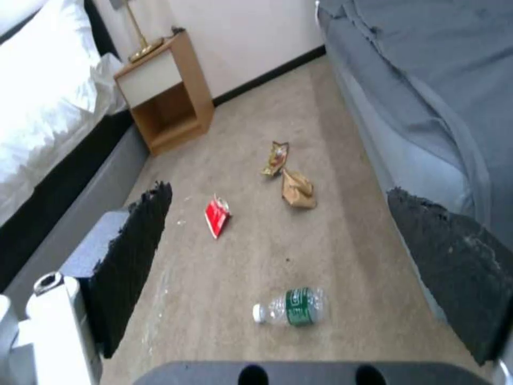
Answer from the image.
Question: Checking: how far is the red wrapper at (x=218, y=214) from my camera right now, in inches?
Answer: 38.9 inches

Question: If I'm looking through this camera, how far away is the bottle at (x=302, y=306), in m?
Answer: 0.593 metres

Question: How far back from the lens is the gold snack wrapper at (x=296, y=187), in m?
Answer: 0.874 metres

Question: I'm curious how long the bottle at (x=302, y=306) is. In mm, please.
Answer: 184 millimetres

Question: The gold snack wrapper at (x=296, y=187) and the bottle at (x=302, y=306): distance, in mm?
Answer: 350 millimetres

